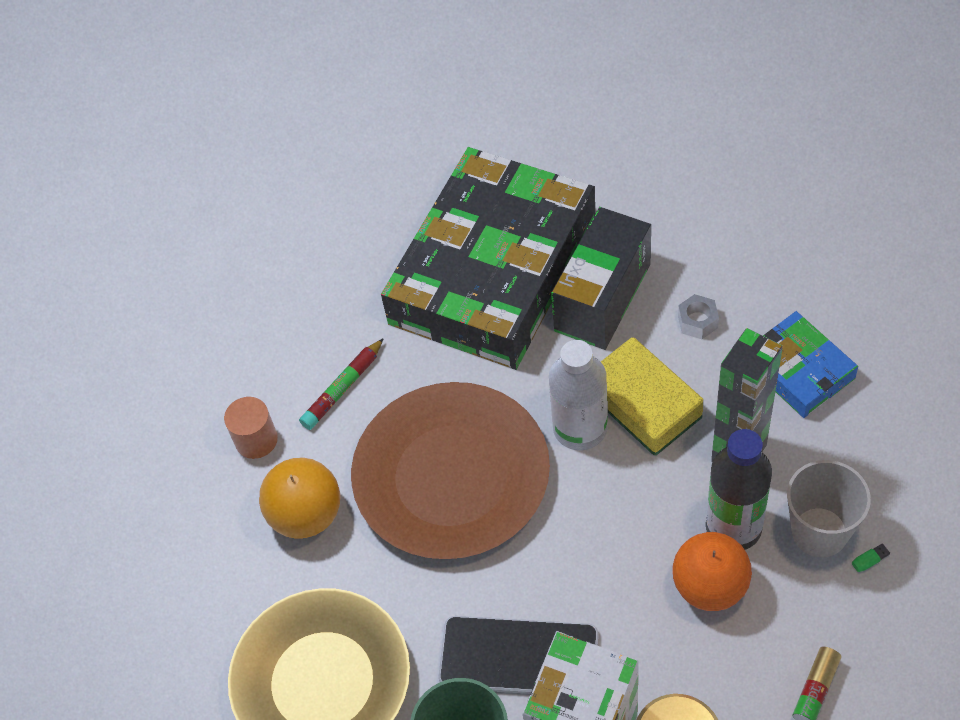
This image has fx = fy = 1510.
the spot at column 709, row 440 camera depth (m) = 1.52
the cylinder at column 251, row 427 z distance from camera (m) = 1.52
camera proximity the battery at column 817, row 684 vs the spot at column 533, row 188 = battery at column 817, row 684
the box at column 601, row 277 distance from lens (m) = 1.55
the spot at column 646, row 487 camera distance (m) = 1.50
